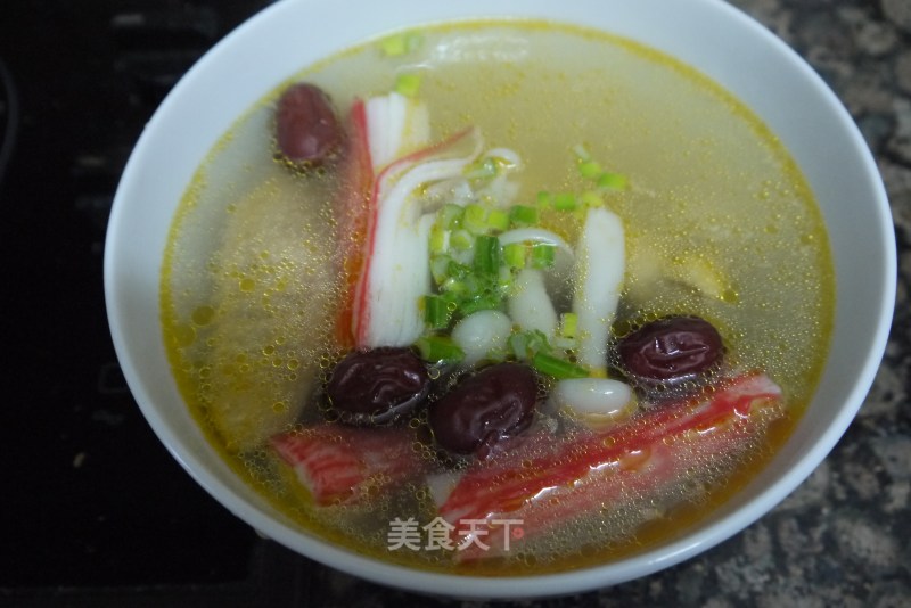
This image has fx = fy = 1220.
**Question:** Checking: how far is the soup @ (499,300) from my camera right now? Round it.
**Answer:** 11 inches.

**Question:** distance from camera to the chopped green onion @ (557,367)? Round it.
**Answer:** 11 inches.

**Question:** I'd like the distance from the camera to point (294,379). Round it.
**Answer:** 11 inches.

